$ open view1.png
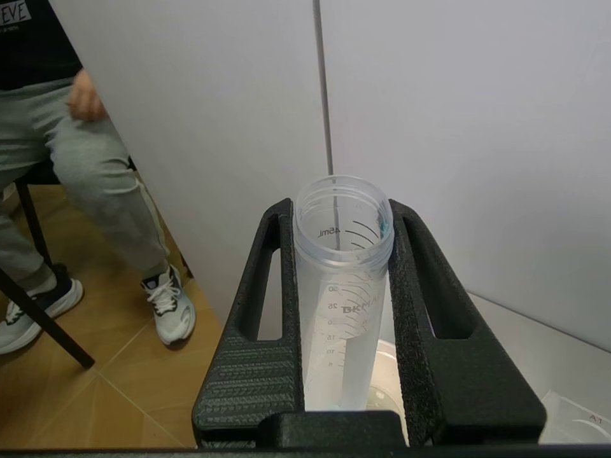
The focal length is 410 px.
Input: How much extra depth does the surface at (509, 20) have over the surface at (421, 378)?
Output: ~14.5 cm
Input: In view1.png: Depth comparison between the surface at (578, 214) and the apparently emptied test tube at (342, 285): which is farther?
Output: the surface at (578, 214)
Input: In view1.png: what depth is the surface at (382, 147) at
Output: ~34.4 cm
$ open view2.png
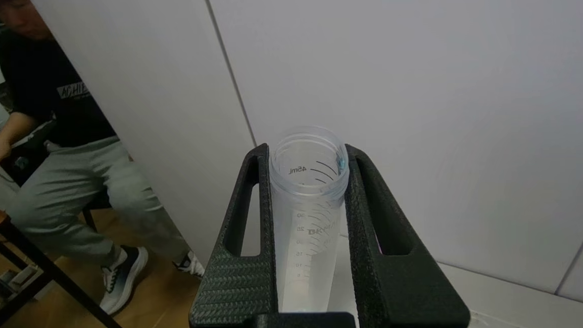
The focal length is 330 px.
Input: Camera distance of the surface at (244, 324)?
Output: ~6.6 cm
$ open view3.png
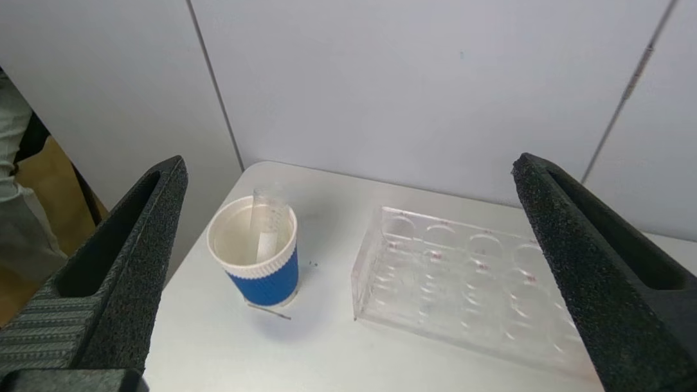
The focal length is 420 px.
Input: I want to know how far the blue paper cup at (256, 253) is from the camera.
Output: ~38.2 cm
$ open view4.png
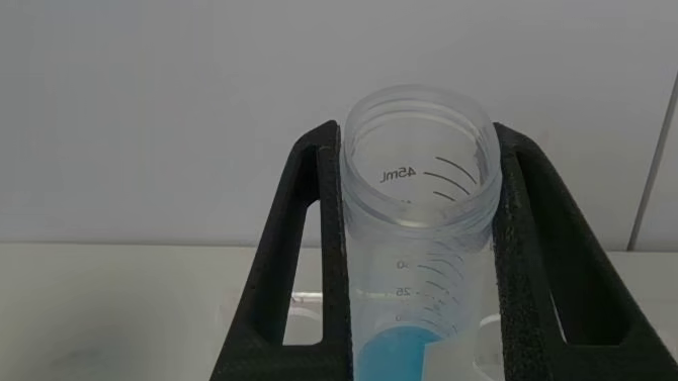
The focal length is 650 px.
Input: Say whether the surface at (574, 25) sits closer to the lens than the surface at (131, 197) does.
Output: yes
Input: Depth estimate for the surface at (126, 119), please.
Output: ~32.1 cm
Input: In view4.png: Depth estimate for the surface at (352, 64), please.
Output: ~29.1 cm
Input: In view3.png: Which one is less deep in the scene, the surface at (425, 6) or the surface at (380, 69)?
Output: the surface at (425, 6)
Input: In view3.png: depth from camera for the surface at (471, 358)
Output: ~38.3 cm
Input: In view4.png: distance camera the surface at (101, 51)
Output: ~29.7 cm
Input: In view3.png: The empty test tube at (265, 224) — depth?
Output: ~39.1 cm
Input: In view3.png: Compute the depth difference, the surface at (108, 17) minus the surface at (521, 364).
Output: ~9.0 cm
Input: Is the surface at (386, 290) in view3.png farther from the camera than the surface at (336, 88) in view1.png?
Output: yes
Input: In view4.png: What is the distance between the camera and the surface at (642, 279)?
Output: ~33.4 cm
